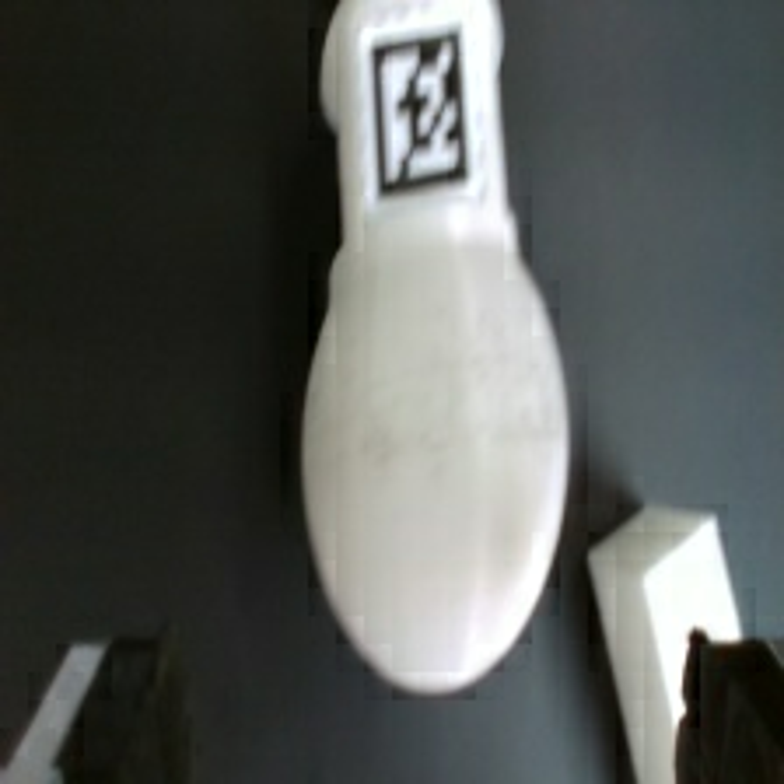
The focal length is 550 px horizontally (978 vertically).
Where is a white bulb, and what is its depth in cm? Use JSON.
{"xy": [435, 446], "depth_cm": 10.1}
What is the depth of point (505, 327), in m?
0.107
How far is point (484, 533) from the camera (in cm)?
10.4
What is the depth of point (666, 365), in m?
0.169
